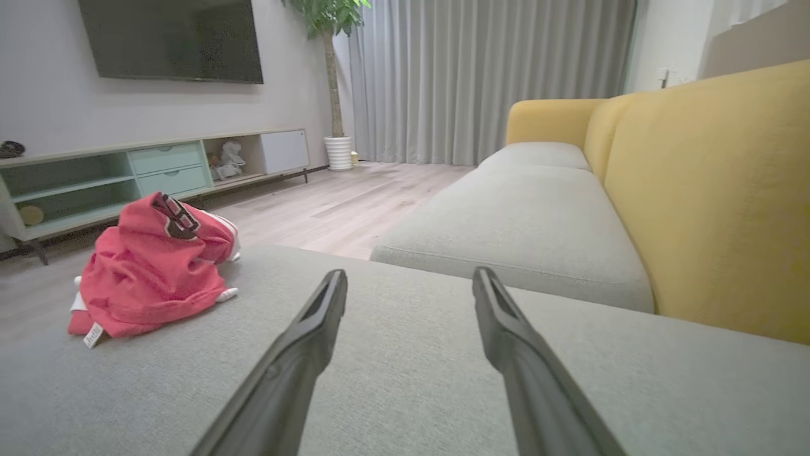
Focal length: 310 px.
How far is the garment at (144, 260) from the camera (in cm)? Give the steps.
Physical size ≈ 15.5 cm
Opposite edges: (125, 207), (168, 323)
Size in the image = √((168 − 125)² + (323 − 207)²) = 124 px
Depth = focal length × physical size ÷ size in the image = 310 × 15.5 ÷ 124 = 38.8 cm
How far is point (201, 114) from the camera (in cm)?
237.7
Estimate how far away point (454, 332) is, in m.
0.335
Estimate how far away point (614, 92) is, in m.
2.951
